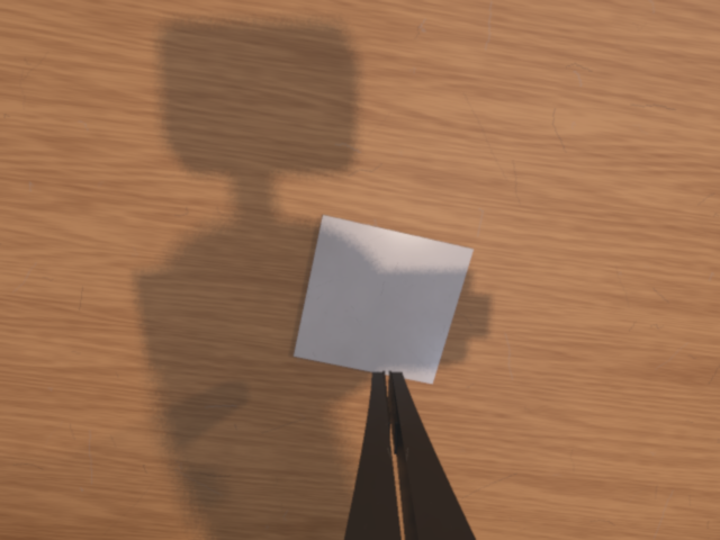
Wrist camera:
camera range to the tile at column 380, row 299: 17 cm
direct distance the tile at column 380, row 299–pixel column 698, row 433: 16 cm
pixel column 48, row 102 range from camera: 15 cm
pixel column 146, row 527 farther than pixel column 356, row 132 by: 4 cm
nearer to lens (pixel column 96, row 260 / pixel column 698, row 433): pixel column 96, row 260
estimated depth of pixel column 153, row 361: 18 cm
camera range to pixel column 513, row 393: 18 cm
